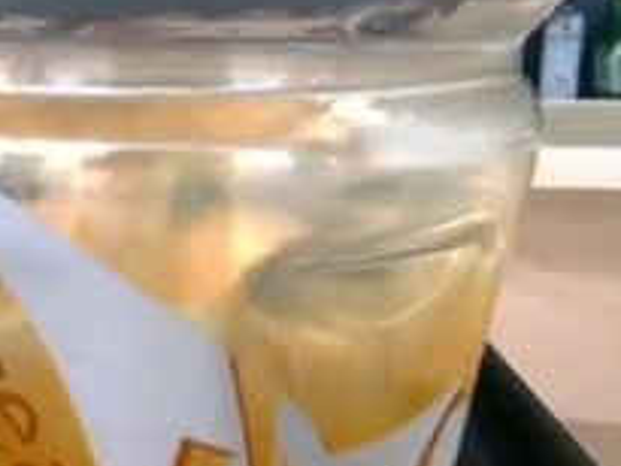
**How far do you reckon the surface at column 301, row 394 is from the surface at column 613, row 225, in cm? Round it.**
53 cm.

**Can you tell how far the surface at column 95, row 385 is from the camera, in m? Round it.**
0.07 m.

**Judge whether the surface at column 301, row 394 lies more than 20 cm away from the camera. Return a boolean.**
False

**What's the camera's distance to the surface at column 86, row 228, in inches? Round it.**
3 in.

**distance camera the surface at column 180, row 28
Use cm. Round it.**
7 cm.

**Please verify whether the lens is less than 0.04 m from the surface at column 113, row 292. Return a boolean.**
False

